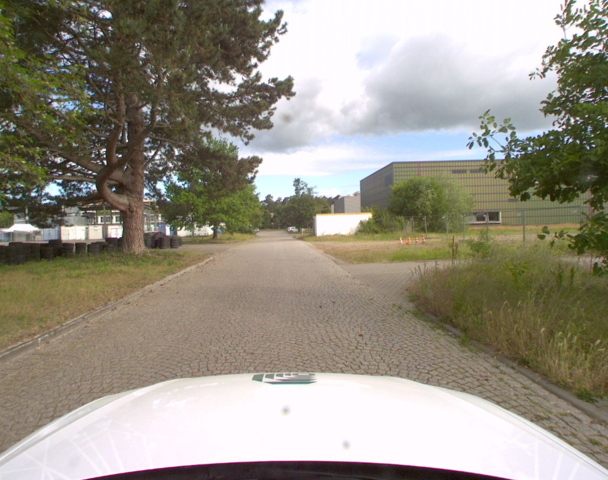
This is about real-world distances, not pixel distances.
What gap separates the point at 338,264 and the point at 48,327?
1104cm

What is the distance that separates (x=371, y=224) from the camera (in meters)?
42.6

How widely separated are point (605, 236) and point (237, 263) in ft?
43.4

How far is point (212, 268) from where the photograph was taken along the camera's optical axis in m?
14.6

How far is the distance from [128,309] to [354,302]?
4.62 meters

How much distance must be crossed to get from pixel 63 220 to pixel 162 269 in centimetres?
1159

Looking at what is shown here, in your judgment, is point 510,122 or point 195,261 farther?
point 195,261

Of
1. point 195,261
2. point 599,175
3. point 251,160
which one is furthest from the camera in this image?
point 251,160

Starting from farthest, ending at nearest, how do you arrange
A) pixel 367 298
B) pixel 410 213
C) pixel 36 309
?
pixel 410 213, pixel 367 298, pixel 36 309

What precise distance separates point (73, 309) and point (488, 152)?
24.5ft

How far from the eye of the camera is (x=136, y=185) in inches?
661

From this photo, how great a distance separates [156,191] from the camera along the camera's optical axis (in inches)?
873

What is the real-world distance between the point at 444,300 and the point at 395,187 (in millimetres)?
42911

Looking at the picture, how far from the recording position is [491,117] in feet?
19.3

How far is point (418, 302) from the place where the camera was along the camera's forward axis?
24.8 ft

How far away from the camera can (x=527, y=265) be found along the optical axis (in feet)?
27.5

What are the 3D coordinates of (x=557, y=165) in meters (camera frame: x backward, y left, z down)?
(-5.76, -3.61, -1.07)

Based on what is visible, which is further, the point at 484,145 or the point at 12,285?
the point at 12,285

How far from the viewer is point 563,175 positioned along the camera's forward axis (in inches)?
221

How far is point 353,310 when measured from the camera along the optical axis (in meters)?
7.08

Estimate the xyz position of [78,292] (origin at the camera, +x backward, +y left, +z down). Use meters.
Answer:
(-7.77, 4.70, 1.07)

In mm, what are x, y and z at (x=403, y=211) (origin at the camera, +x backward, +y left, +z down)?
(-47178, -11734, -3393)

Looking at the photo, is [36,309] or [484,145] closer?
[484,145]
